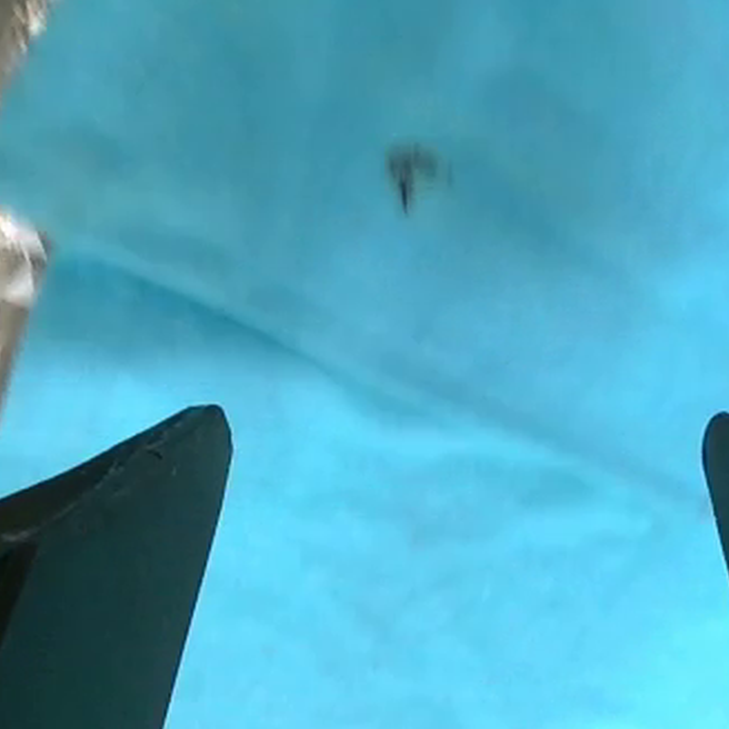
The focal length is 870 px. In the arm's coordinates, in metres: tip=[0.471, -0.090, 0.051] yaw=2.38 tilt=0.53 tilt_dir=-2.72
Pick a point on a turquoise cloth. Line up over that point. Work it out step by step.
Turquoise cloth: pixel (683, 212)
Going straight down, the gripper lands at: (428, 346)
Error right in the image ≈ 0.054 m
Error up in the image ≈ 0.027 m
Image right, in the arm's axes = (cos(yaw), sin(yaw)) = (cos(2.38), sin(2.38)) = (-0.724, 0.690)
Image up, in the arm's axes = (-sin(yaw), cos(yaw)) = (-0.690, -0.724)
Move = error right × image right + error up × image up = 0.054 × (-0.724, 0.690) + 0.027 × (-0.690, -0.724) = (-0.058, 0.018) m
Target = tip + move = (0.471, -0.090) + (-0.058, 0.018) = (0.413, -0.072) m
Distance to move = √((-0.058)² + 0.018²) = 0.061 m
Lined up before the move (within 0.02 m)? 0.061 ≥ 0.02, so no
